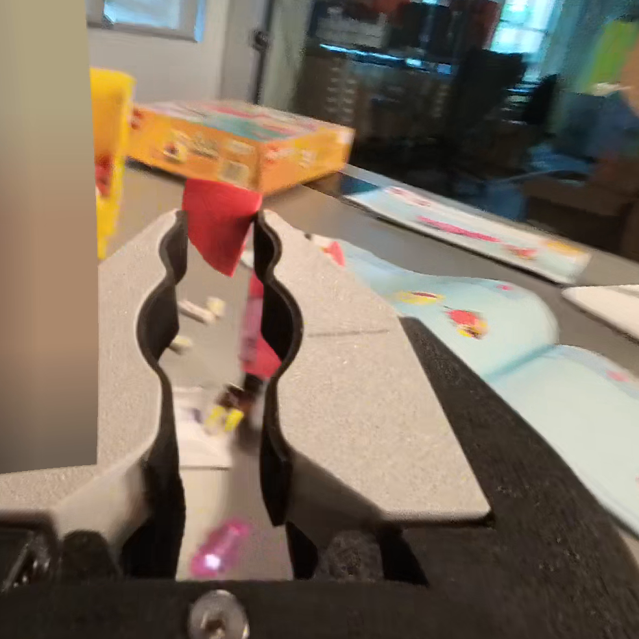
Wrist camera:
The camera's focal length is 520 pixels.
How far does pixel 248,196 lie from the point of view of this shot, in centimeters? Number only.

14.0

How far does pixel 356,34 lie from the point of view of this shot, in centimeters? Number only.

364.7

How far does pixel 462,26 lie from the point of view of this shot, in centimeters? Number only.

468.6

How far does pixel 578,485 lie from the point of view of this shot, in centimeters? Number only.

7.7

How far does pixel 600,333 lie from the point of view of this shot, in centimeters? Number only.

44.2

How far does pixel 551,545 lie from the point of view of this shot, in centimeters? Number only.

7.0

